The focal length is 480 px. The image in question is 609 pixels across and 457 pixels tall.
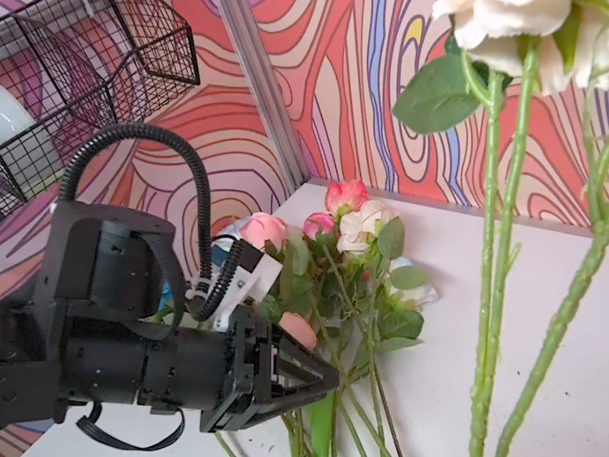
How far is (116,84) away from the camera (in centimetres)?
68.8

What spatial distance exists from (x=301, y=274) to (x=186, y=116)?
342 mm

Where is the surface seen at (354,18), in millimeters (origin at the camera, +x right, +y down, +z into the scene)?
(75, -273, 698)

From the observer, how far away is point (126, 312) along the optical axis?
0.30m

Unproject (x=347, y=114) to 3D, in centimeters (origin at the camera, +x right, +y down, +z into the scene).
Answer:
(7.5, -17.2, 80.6)

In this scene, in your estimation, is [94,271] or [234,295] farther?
[234,295]

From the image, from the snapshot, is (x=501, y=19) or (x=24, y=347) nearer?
(x=501, y=19)

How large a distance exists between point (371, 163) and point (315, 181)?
0.15 metres

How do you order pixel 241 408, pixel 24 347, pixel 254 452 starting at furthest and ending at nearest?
pixel 254 452, pixel 241 408, pixel 24 347

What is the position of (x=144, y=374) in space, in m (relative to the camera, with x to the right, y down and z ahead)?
(-0.104, 0.091, 0.326)

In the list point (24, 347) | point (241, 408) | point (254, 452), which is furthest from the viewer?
point (254, 452)

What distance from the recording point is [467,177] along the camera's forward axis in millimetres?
703

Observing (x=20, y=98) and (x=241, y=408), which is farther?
(x=20, y=98)

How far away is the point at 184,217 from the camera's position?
2.703ft

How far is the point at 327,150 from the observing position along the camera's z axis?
35.00 inches

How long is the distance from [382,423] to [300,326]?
129 millimetres

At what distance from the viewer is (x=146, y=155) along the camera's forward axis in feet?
2.50

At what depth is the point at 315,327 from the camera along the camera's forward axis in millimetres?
580

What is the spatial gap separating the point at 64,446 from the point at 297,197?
499 millimetres

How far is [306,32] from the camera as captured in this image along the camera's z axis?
0.77 meters

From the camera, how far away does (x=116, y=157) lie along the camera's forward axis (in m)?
0.73

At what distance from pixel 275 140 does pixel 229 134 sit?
0.306 ft

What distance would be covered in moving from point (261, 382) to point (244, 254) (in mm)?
120
